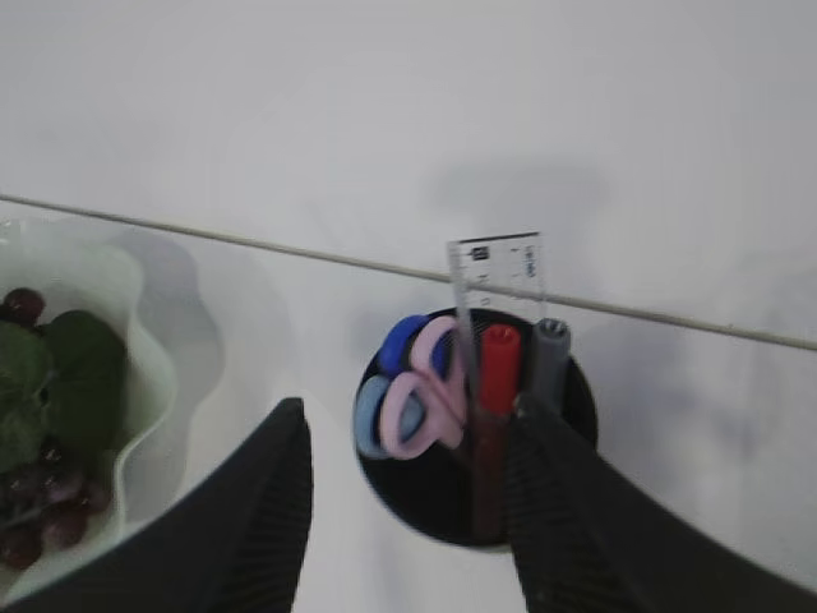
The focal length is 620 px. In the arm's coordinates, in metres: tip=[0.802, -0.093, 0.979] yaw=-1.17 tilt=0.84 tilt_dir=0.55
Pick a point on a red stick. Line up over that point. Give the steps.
Red stick: at (498, 359)
Going straight down, the gripper lands at: (454, 480)
Error right in the picture ≈ 0.019 m
Error up in the picture ≈ 0.033 m
Picture right, in the arm's axes = (cos(yaw), sin(yaw)) = (cos(-1.17), sin(-1.17)) = (0.390, -0.921)
Picture up, in the arm's axes = (-sin(yaw), cos(yaw)) = (0.921, 0.390)
Move = error right × picture right + error up × picture up = 0.019 × (0.390, -0.921) + 0.033 × (0.921, 0.390) = (0.038, -0.005) m
Goal = tip + move = (0.802, -0.093) + (0.038, -0.005) = (0.840, -0.098) m
Distance to move = √(0.038² + (-0.005)²) = 0.038 m
Lined up before moving (within 0.02 m)? 0.038 ≥ 0.02, so no
